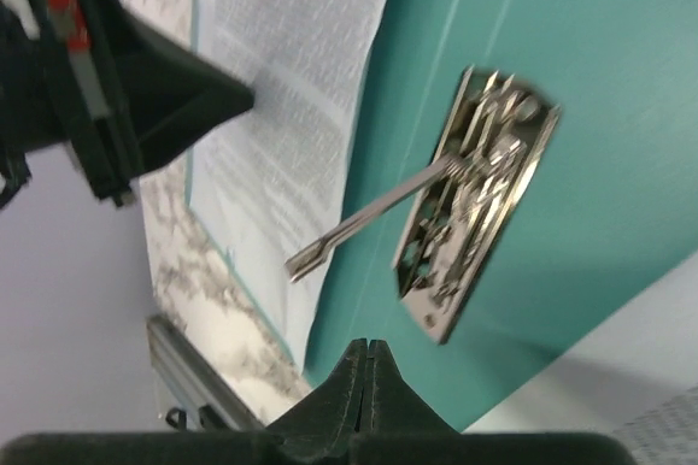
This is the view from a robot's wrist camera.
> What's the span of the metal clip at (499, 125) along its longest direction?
Roughly 9.8 cm.
